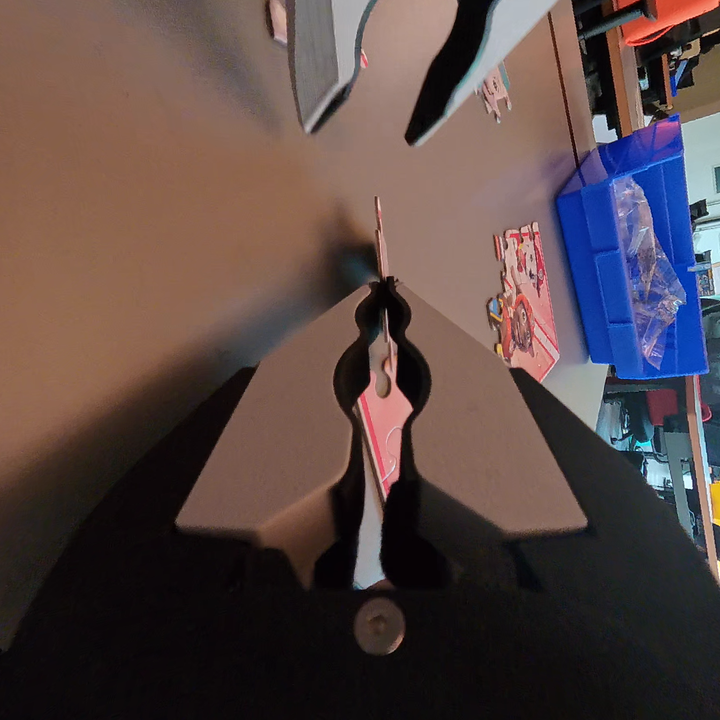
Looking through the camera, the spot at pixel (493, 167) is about 11.0 in away.
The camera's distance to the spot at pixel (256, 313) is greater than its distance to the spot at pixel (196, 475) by 2.1 in.
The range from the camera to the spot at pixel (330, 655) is 2.0 in.
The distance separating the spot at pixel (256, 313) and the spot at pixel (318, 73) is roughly 2.7 in.
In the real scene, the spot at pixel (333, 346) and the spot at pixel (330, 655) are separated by 2.5 in, point to point.
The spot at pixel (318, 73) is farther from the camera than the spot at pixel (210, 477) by 1.4 in.
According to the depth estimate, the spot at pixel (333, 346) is 4.0 in from the camera.
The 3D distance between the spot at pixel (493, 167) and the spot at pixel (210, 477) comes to 11.0 in.
